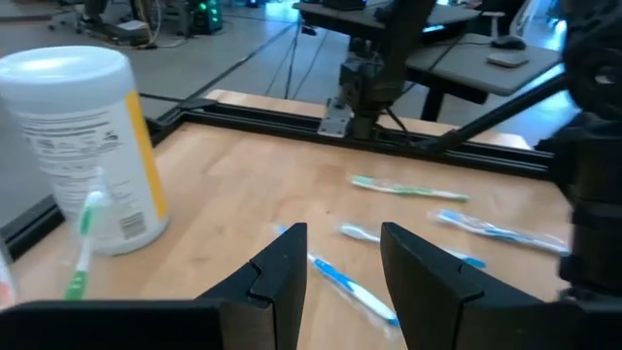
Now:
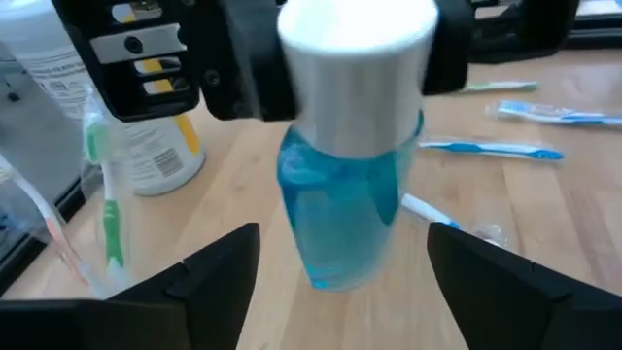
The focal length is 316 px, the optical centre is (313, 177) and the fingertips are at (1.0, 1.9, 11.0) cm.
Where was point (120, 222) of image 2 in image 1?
[85, 293]
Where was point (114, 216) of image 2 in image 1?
[80, 286]
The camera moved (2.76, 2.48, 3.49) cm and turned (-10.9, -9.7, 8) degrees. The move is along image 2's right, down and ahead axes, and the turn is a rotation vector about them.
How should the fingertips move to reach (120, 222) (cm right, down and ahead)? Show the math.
Same point in image 1: (85, 293)
Lens distortion: small
With the camera's turn undone = (85, 293) rotated by (10.9, 9.7, -8) degrees = (179, 244)
Shift in x = 179 − 120 = 59 px
Pixels from centre = 179 − 313 = -134 px
Depth = (focal length × move right − pixels from centre × move ahead) / shift = (316 × 2.76 − (-134) × 3.49) / 59 = (872.16 − (-467.66)) / 59 = 1339.82 / 59 = 22.7 cm
Right of the camera ≈ -14.1 cm
Down from the camera ≈ 3.2 cm
From the fingertips = (right, down, depth) − fingertips = (-14.1, 3.2, 22.7) − (1.0, 1.9, 11.0) = (-15.1, 1.3, 11.7) cm
Between the fingers? no
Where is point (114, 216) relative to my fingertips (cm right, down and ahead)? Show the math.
Same point in image 1: (80, 286)
Lens distortion: small
With the camera's turn undone = (80, 286) rotated by (10.9, 9.7, -8) degrees = (173, 238)
Shift in x = 173 − 114 = 59 px
Pixels from centre = 173 − 313 = -140 px
Depth = (focal length × move right − pixels from centre × move ahead) / shift = (316 × 2.76 − (-140) × 3.49) / 59 = (872.16 − (-488.6)) / 59 = 1360.76 / 59 = 23.1 cm
Right of the camera ≈ -14.7 cm
Down from the camera ≈ 2.8 cm
From the fingertips = (right, down, depth) − fingertips = (-14.7, 2.8, 23.1) − (1.0, 1.9, 11.0) = (-15.7, 0.9, 12.1) cm
Between the fingers? no
